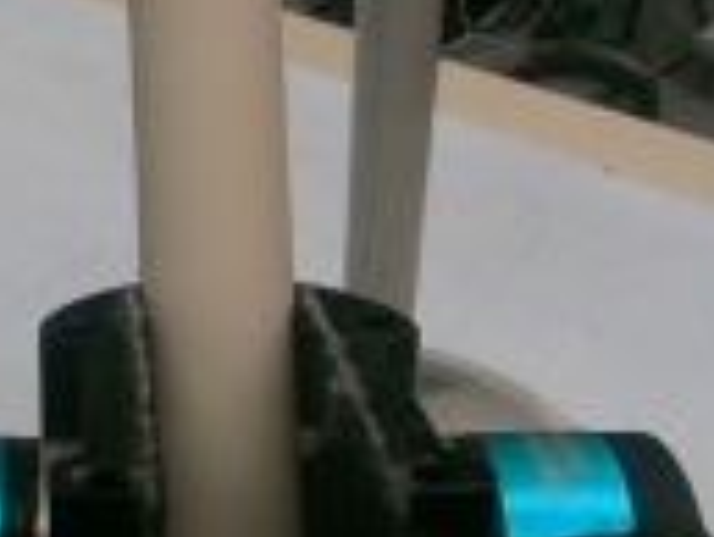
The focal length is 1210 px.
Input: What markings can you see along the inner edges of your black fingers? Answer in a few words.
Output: Rough, whitish scuff marks
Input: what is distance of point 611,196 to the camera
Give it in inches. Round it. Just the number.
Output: 20
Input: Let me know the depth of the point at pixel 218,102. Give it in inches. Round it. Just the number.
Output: 4
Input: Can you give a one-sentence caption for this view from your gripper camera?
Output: A smooth beige cylindrical rod stands between two black gripper fingers above a pale tabletop.
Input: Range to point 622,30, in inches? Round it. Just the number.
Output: 75
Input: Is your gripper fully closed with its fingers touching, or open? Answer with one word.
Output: Open
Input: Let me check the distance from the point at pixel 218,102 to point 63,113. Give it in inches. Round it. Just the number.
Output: 18
